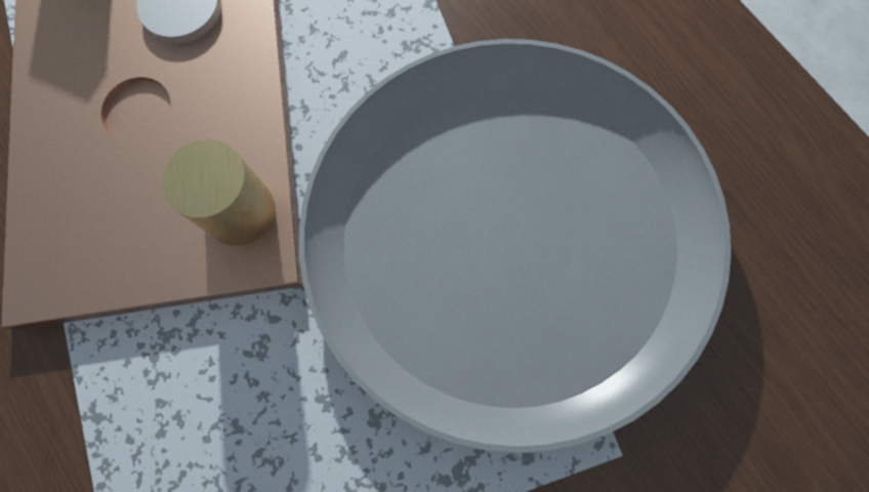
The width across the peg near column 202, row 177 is 3.6 centimeters.
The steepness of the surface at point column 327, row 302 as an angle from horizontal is 48 deg.
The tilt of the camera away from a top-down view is 15 deg.
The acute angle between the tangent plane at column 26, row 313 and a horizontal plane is 0 deg.
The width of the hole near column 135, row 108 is 3.8 centimeters.
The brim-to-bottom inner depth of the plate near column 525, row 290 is 1.7 centimeters.
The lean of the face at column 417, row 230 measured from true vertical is 90 deg.
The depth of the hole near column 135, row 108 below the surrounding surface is 0.4 centimeters.
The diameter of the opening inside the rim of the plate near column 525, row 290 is 19.8 centimeters.
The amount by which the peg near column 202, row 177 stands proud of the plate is 4.6 centimeters.
